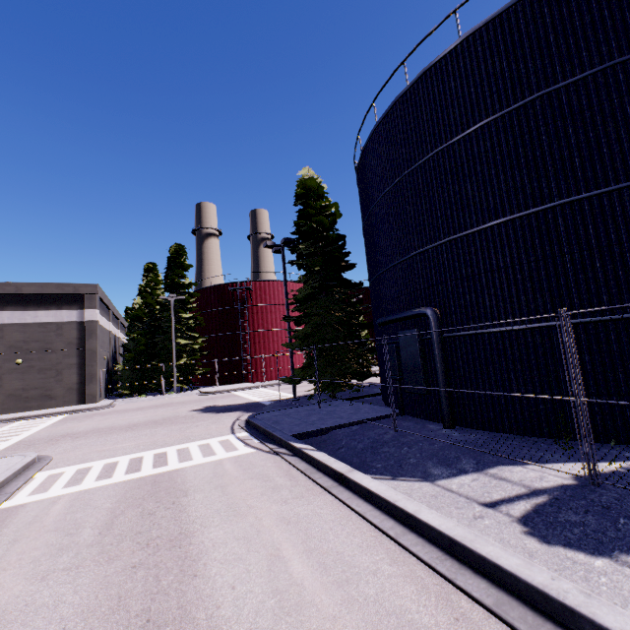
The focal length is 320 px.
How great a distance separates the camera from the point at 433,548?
14.3 ft

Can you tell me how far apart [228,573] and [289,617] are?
1.24 meters

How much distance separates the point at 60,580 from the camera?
4.53 metres

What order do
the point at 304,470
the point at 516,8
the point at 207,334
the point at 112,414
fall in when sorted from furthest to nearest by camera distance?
1. the point at 207,334
2. the point at 112,414
3. the point at 516,8
4. the point at 304,470

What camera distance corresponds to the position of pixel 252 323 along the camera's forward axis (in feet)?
124

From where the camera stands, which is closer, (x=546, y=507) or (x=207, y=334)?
(x=546, y=507)

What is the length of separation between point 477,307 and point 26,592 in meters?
11.1

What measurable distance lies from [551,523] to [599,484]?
142 cm

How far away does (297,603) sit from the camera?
370 cm

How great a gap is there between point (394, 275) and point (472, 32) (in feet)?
26.0

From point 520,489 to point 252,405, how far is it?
53.3 feet

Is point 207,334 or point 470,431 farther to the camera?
point 207,334

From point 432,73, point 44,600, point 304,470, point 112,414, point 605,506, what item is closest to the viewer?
point 44,600

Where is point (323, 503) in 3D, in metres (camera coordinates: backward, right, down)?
(-6.10, 0.16, 3.65)

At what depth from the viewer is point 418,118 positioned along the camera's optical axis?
11.3m

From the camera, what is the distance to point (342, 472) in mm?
6812

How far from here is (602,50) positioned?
7883 millimetres

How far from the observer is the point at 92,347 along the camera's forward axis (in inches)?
1126

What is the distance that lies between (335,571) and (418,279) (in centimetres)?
935

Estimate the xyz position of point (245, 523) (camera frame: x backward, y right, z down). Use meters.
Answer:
(-5.63, -1.24, 3.72)

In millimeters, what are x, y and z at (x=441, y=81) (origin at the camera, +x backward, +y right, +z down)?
(-10547, 4235, -7828)

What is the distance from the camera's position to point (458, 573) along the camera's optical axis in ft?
12.6
